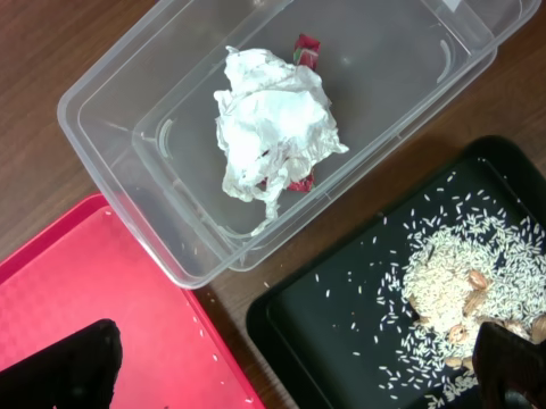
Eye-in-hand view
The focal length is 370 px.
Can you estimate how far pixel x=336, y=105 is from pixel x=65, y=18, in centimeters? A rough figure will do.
The 3D distance between pixel x=65, y=18 and pixel x=336, y=105 comes to 32 cm.
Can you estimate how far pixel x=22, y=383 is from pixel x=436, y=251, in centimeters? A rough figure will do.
The 3D distance between pixel x=436, y=251 and pixel x=22, y=383 comes to 32 cm.
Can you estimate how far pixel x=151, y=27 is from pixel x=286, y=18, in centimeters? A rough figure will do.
The 3D distance between pixel x=286, y=18 and pixel x=151, y=27 comes to 14 cm.
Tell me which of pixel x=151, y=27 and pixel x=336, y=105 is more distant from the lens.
Of pixel x=151, y=27 and pixel x=336, y=105, the one farther from the camera is pixel x=336, y=105.
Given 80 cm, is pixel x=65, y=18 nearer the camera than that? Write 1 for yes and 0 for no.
1
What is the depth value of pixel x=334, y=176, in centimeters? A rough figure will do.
The distance between the camera and pixel x=334, y=176 comes out to 25 cm.
